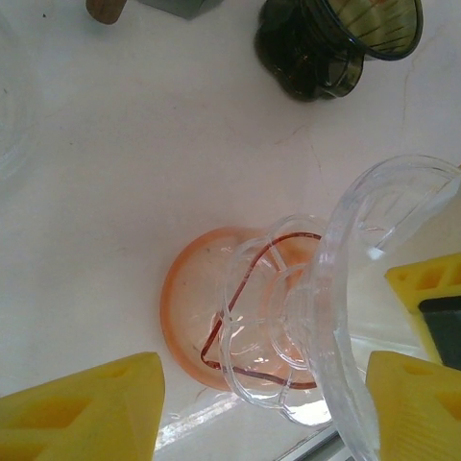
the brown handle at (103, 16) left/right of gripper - Left.
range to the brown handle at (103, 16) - 22.4 cm.
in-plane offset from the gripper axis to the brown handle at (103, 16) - 9.6 cm to the left, then 9.0 cm up.
